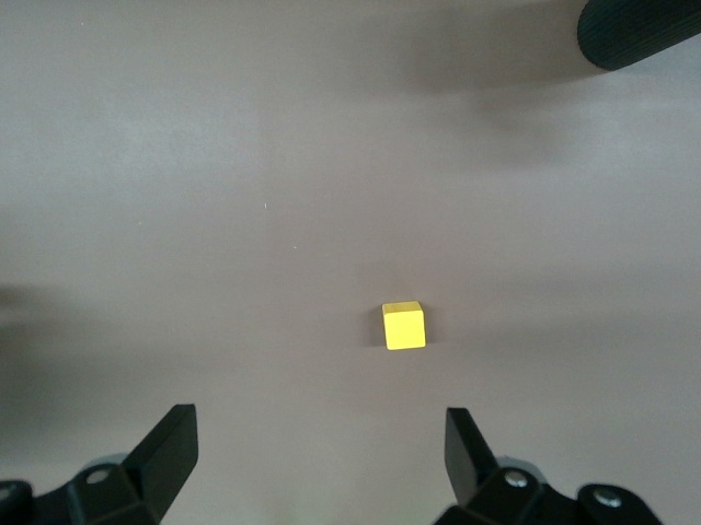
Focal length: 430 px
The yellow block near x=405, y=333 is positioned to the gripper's right.
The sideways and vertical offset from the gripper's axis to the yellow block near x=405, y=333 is 3.2in to the right and 2.8in down.
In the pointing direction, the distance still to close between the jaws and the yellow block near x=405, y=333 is 14.6in.
